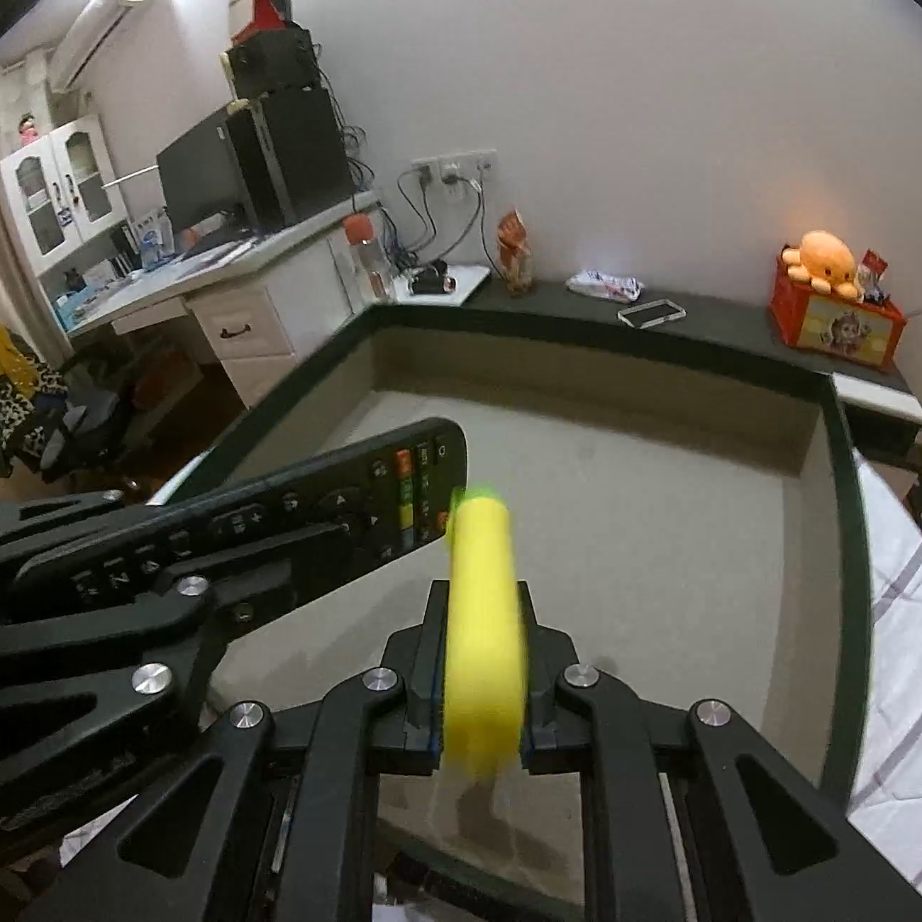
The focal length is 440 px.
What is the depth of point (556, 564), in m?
0.179
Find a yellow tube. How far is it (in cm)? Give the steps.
Pixel: (484, 608)
Edges: (444, 633), (527, 636)
Size in the image = √((527 - 444)² + (636 - 633)²) = 83 px
Physical size ≈ 1.8 cm
Distance = focal length · physical size / size in the image = 440 · 1.8 / 83 = 9.5 cm
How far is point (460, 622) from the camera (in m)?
0.091
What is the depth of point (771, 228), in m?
0.751
